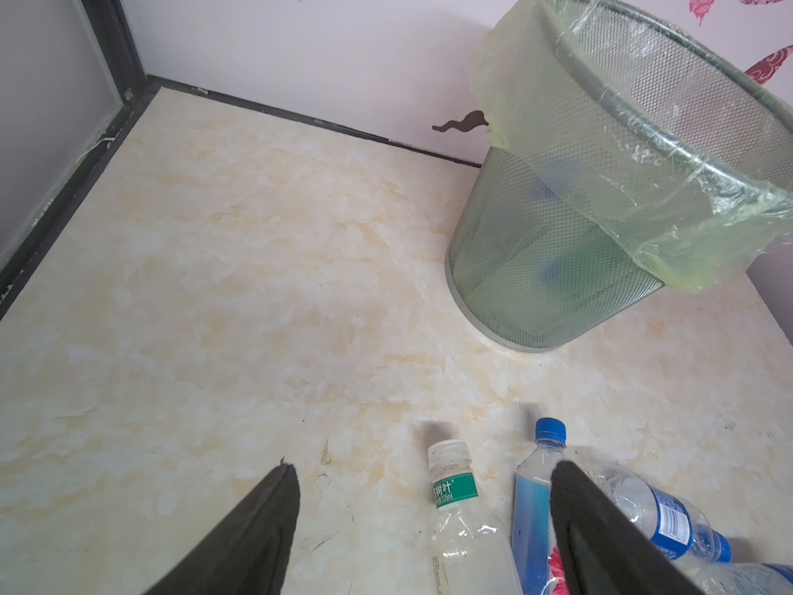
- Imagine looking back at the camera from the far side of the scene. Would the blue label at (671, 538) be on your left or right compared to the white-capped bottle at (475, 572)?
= left
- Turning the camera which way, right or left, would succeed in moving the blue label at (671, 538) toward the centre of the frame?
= right
